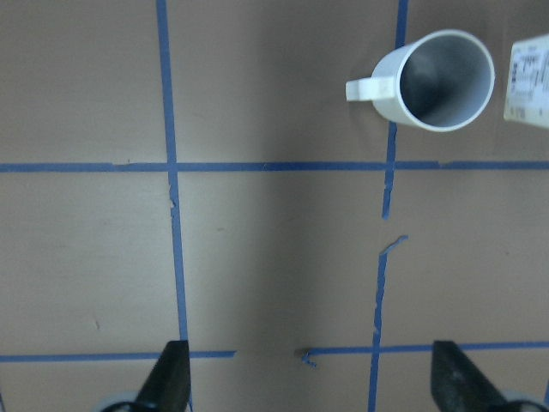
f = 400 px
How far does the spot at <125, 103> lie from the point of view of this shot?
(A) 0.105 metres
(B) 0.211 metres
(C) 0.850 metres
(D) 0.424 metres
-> D
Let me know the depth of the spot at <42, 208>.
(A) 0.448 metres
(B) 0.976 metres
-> A
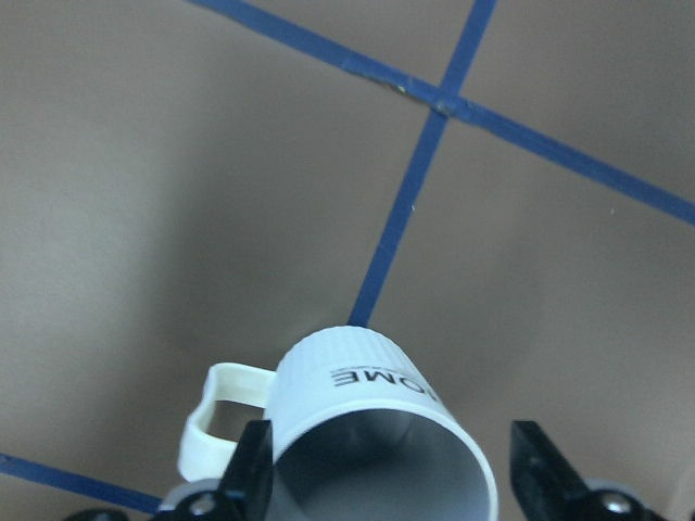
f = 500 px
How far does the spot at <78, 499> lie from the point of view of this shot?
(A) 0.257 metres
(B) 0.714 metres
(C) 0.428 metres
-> A
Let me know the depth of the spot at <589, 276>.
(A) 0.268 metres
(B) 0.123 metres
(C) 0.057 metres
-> A
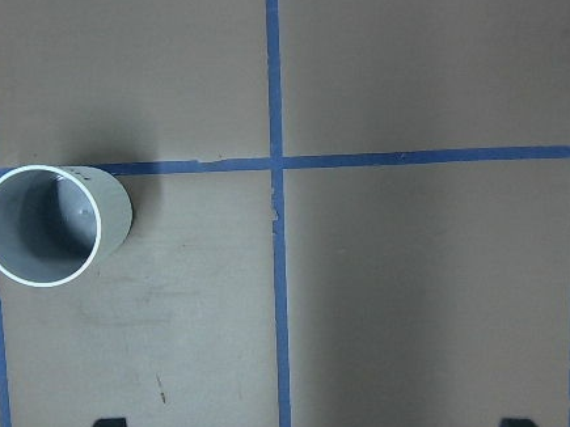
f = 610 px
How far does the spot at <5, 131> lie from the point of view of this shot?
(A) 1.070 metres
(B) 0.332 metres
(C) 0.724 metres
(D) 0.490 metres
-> D
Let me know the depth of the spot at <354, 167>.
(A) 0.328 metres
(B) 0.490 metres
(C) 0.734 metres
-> B
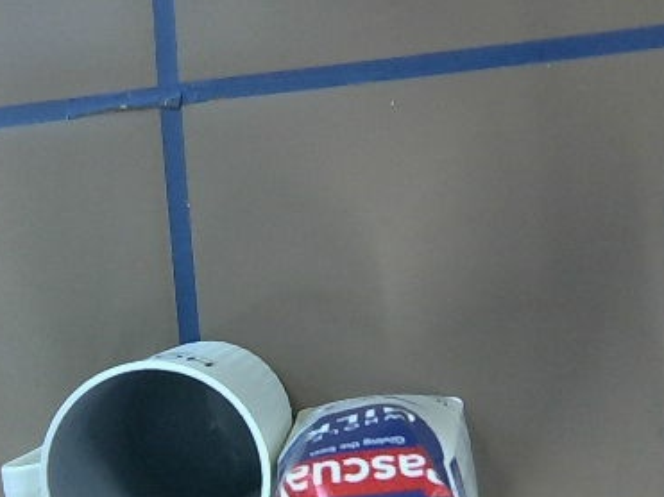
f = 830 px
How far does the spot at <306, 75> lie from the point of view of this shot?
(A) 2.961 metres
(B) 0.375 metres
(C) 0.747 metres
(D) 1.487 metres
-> B
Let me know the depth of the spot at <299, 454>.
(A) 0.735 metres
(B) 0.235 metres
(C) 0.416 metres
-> B
